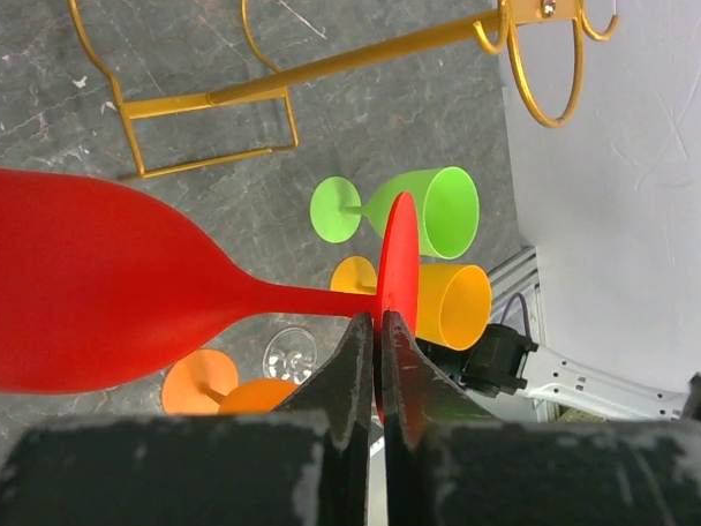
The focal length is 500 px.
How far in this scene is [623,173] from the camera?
2.375 ft

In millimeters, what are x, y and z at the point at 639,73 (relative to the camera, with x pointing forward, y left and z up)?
(661, -404, 266)

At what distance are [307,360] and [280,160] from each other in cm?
22.0

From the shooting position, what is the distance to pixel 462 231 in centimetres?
47.5

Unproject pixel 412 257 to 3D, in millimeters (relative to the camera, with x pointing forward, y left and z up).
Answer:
(174, -22, 2)

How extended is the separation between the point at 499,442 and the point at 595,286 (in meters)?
0.89

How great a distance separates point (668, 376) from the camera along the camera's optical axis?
0.78 metres

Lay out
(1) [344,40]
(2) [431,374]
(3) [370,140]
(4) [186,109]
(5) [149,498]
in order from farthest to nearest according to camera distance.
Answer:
1. (3) [370,140]
2. (1) [344,40]
3. (4) [186,109]
4. (2) [431,374]
5. (5) [149,498]

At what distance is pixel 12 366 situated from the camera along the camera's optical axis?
15.8 centimetres

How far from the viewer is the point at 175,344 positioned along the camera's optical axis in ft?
0.54

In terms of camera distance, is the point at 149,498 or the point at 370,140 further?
the point at 370,140

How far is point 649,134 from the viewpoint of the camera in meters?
0.68

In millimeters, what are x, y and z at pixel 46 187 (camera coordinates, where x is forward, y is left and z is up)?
(168, 98, 25)

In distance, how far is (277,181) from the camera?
519mm

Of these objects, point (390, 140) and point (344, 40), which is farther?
point (390, 140)

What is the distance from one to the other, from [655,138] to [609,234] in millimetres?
165

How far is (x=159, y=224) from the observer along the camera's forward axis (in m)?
0.17

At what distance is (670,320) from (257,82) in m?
0.72

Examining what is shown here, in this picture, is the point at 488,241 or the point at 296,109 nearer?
the point at 296,109

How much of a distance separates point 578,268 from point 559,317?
0.11 meters

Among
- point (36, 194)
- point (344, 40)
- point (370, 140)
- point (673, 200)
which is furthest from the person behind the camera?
point (673, 200)

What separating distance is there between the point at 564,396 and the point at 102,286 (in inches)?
21.47

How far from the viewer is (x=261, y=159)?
1.656 feet
